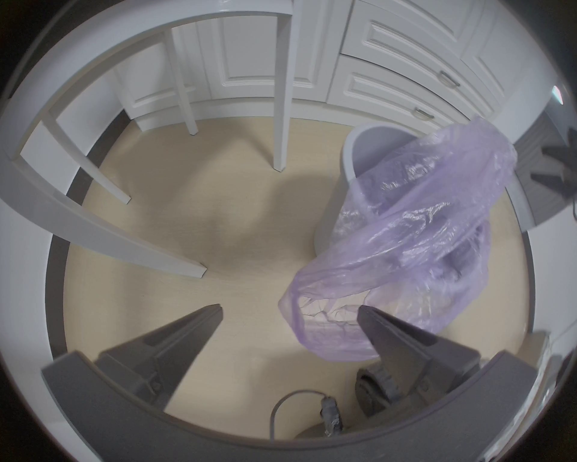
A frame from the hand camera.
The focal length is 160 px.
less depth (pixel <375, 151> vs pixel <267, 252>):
pixel <375, 151>
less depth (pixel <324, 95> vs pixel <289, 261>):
pixel <289, 261>
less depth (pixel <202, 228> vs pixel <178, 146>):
pixel <202, 228>
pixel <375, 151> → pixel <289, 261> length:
26.4 centimetres
